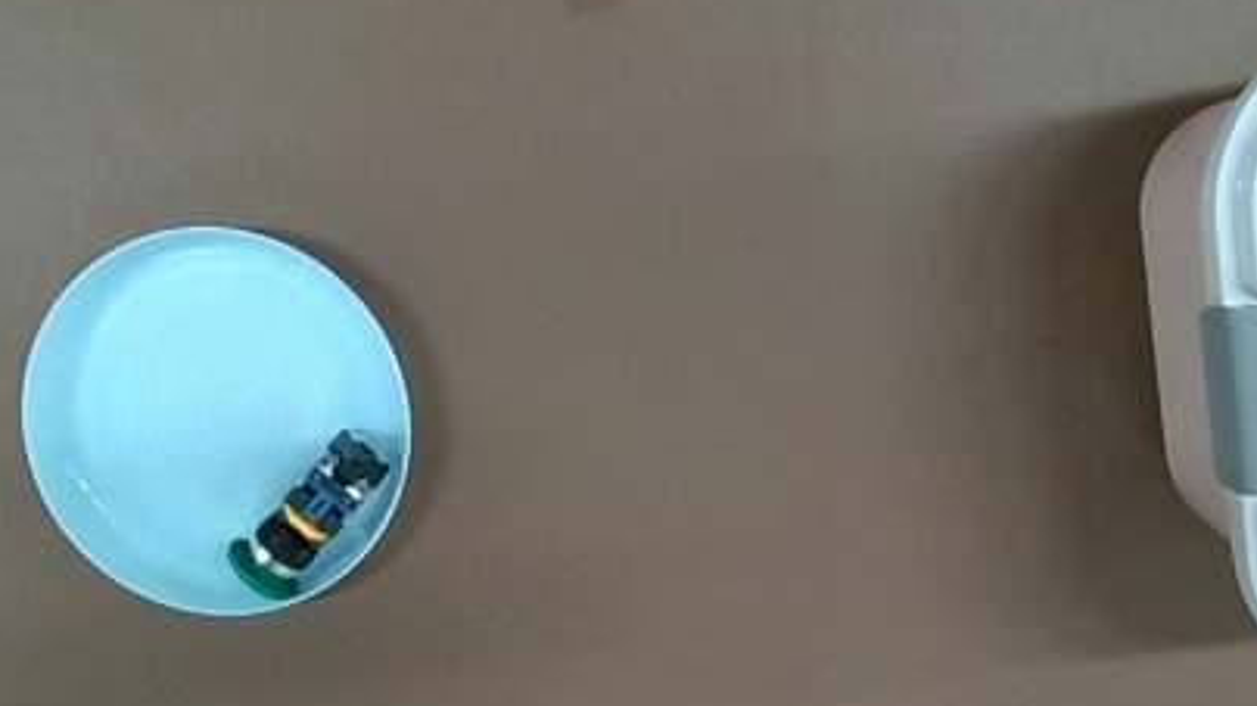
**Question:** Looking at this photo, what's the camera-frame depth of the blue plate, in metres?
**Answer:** Approximately 0.577 m

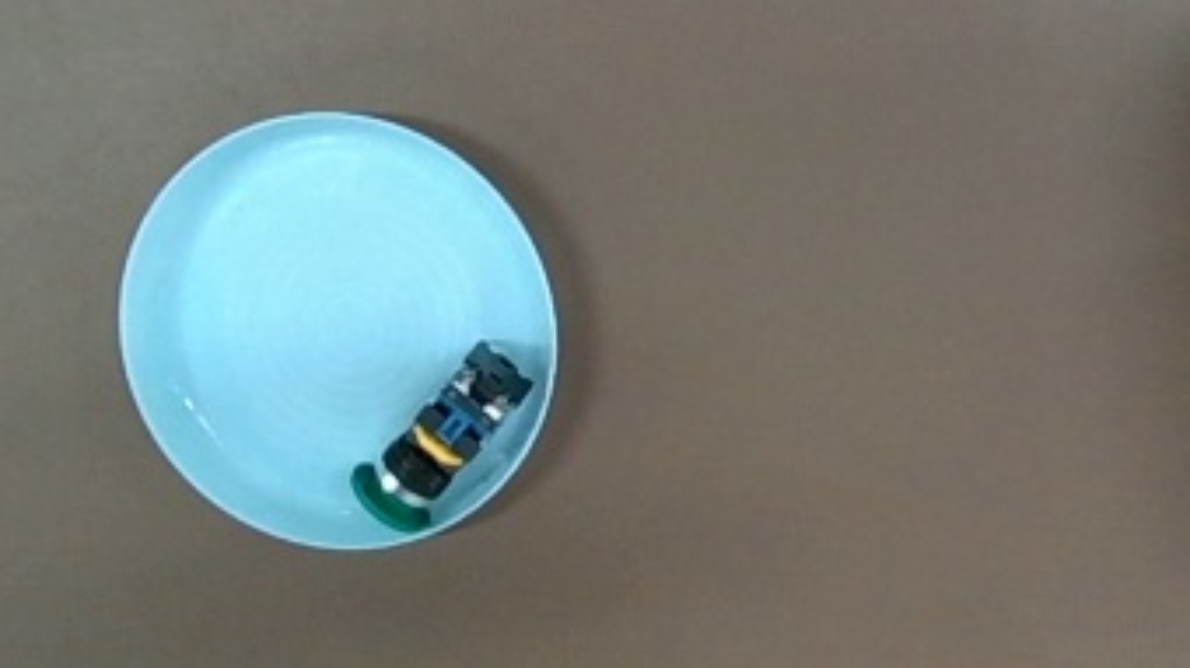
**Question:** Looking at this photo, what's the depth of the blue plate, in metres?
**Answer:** Approximately 0.578 m

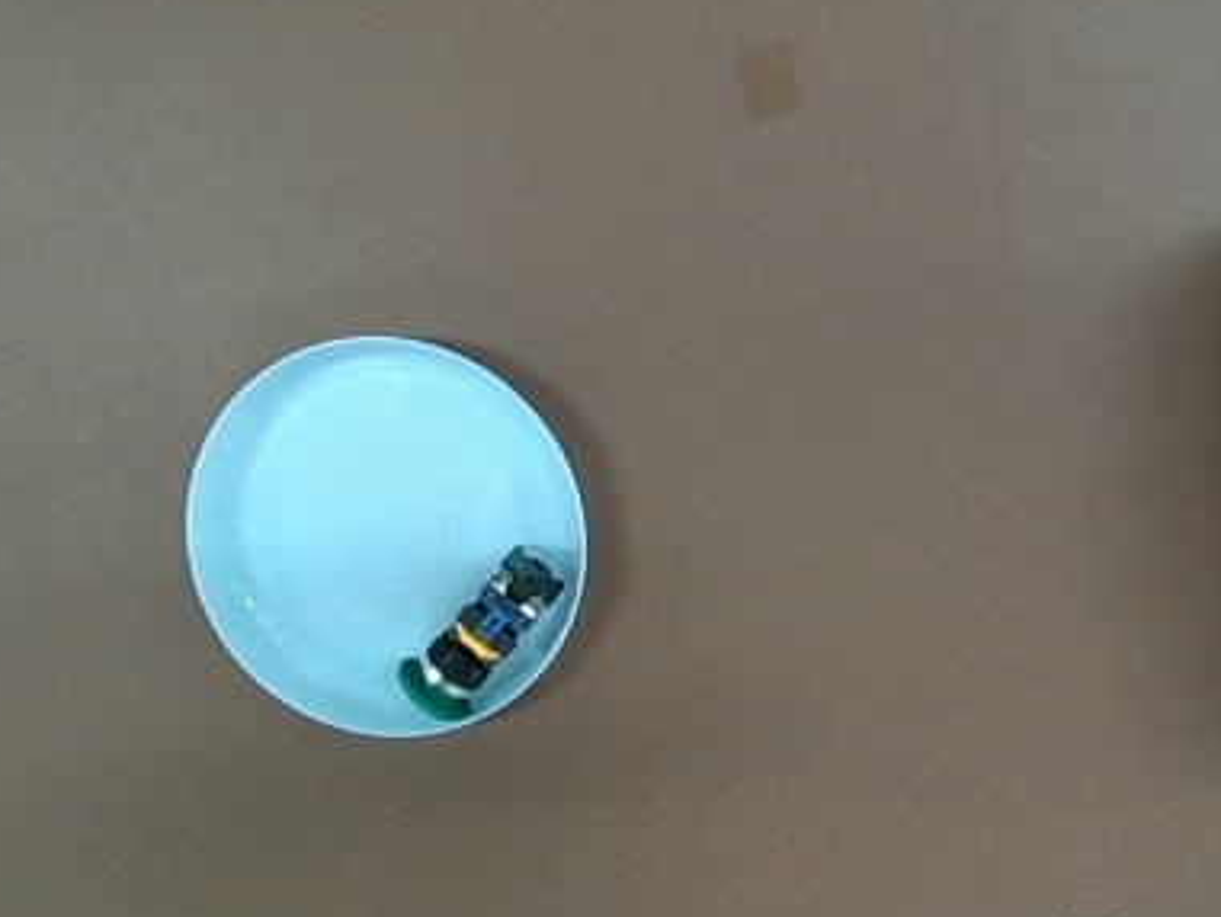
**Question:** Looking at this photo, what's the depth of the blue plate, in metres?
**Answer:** Approximately 0.577 m

